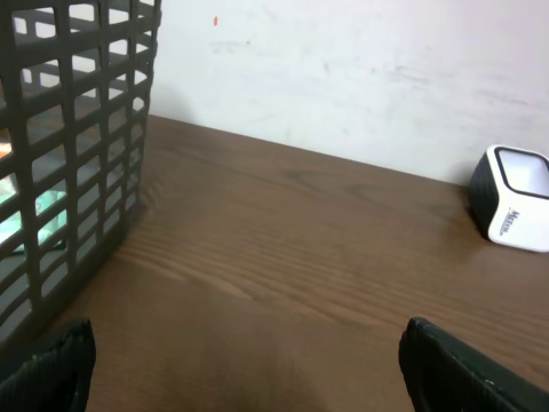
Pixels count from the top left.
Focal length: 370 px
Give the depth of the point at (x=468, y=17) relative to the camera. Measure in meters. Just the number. 0.503
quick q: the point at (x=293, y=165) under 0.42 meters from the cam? no
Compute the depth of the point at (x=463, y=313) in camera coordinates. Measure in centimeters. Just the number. 36.9
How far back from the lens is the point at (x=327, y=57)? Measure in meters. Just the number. 0.550
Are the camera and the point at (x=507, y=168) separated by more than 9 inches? yes
